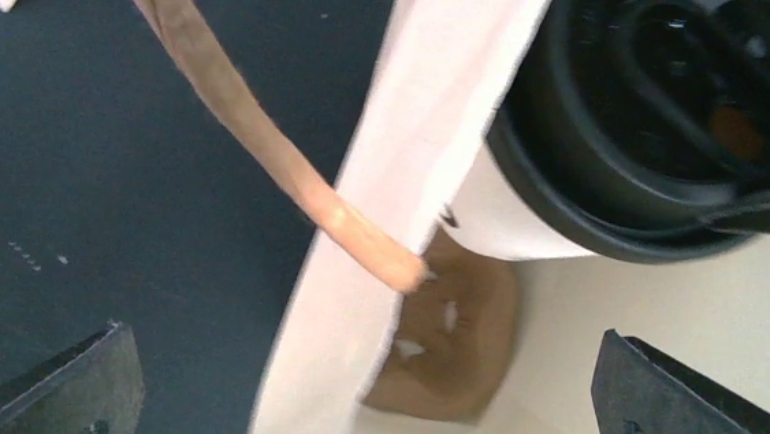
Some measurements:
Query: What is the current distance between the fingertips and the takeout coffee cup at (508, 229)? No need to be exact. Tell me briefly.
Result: The takeout coffee cup at (508, 229) lies roughly 8 cm from the fingertips.
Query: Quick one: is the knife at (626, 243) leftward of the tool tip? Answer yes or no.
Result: I can't spot any knife.
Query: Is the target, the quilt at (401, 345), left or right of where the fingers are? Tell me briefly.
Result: No quilt in view, so I can't say.
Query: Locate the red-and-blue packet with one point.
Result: I don't see any red-and-blue packet in this image.
